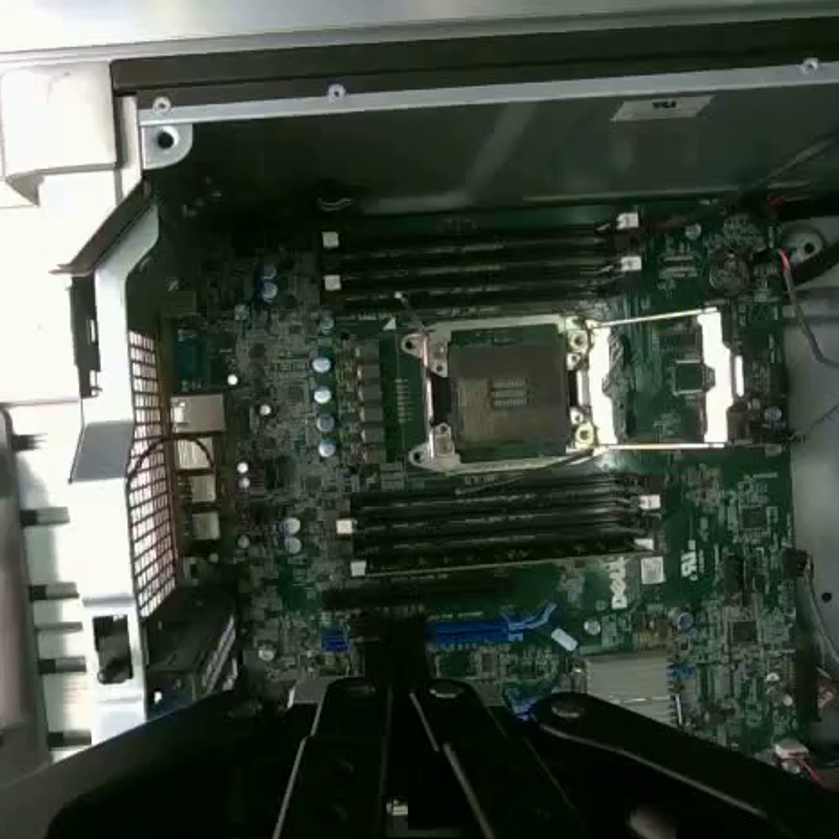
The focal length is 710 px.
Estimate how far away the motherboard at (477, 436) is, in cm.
35.6
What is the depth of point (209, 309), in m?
0.349
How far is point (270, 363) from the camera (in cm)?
35.0
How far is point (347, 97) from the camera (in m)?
0.201
